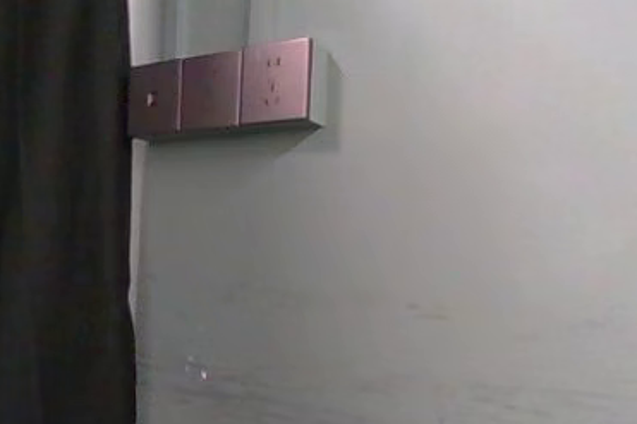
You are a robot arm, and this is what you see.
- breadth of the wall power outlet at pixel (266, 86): 9 cm
